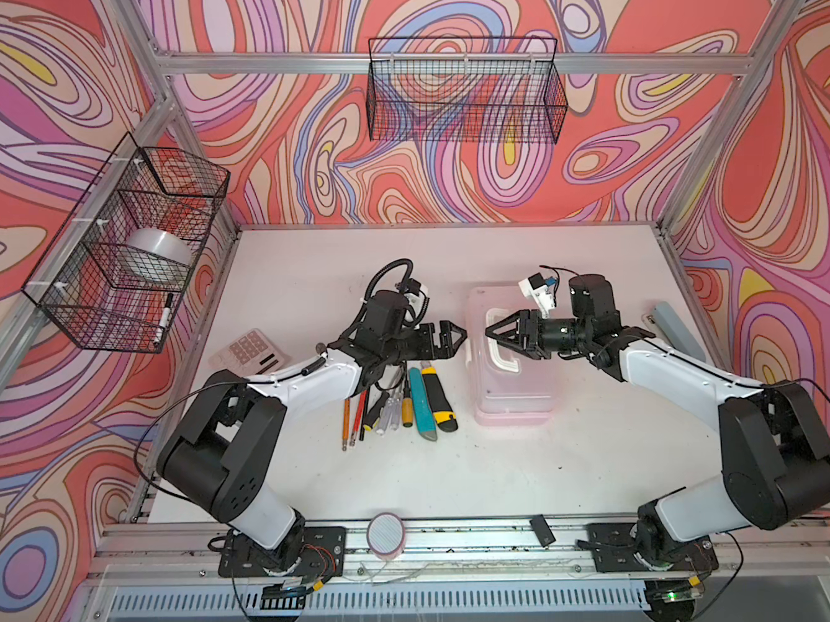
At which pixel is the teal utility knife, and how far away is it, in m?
(424, 419), 0.889 m
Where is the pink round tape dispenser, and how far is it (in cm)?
(387, 536), 71.5 cm
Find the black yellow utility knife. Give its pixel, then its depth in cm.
(442, 414), 88.9 cm
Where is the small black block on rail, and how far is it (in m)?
(545, 536), 0.761 m
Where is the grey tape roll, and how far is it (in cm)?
(155, 242), 75.5 cm
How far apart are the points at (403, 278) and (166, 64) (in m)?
0.649
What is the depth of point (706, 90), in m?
0.993
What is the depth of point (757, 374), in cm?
94.2
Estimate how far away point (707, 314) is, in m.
1.109
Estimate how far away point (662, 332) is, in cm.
99.9
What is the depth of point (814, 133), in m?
0.794
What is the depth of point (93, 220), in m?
0.711
